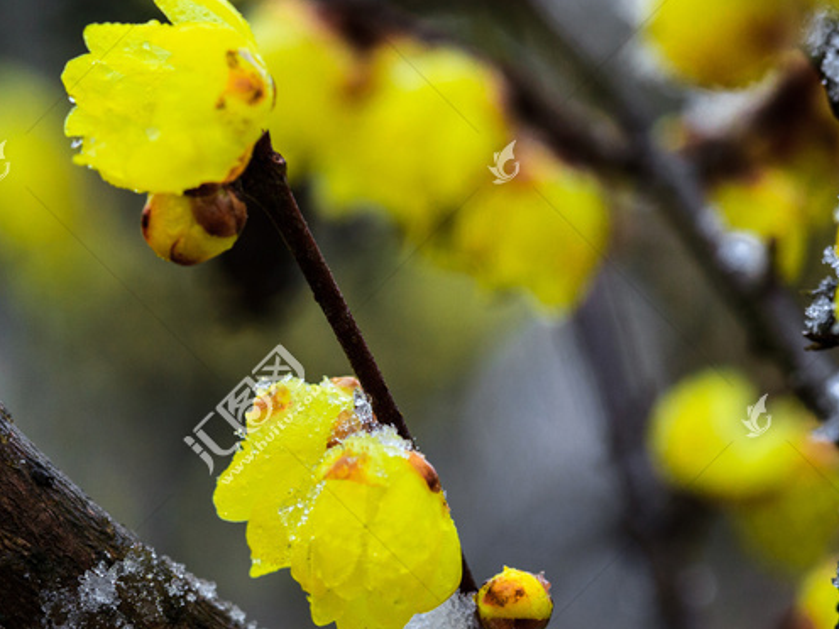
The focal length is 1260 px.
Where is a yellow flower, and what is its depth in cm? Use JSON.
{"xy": [340, 511], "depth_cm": 10.3}
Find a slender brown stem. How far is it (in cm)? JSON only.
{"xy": [322, 284], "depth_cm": 10.9}
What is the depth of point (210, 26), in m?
0.11
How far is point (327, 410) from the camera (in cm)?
10.9
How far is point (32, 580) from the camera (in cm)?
10.9
